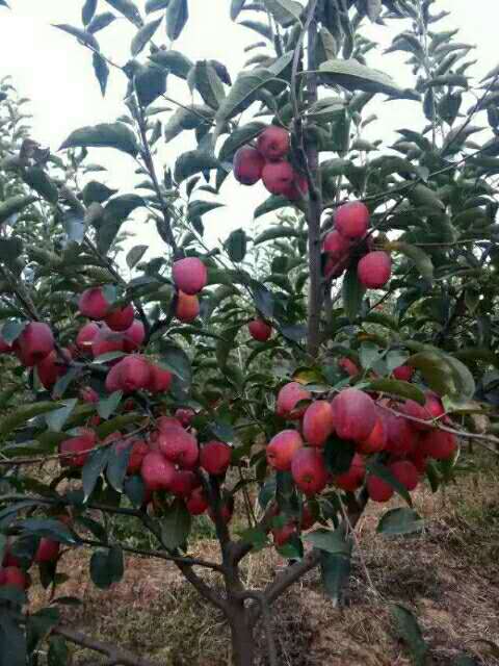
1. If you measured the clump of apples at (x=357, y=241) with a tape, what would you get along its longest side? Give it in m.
Approximately 0.13 m.
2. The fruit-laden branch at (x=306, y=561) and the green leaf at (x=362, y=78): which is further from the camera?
The fruit-laden branch.
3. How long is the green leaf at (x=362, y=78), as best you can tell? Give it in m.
Approximately 0.13 m.
